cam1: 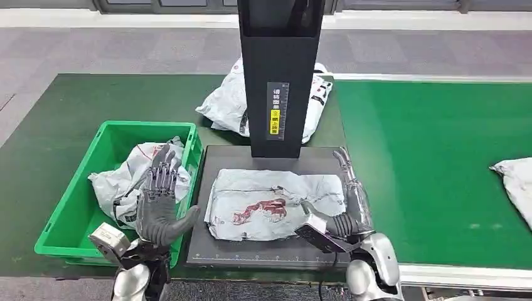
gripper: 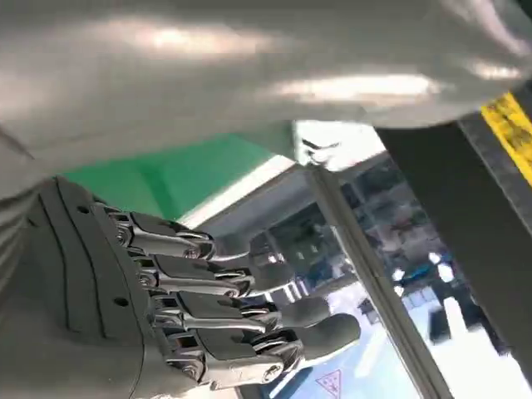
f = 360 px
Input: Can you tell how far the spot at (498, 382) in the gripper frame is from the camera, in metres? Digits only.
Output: 2.19
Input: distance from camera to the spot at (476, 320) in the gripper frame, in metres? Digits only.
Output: 2.31
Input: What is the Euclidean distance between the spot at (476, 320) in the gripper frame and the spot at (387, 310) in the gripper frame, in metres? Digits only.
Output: 0.56
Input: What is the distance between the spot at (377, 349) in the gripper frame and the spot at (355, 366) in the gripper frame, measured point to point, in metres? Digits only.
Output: 0.20
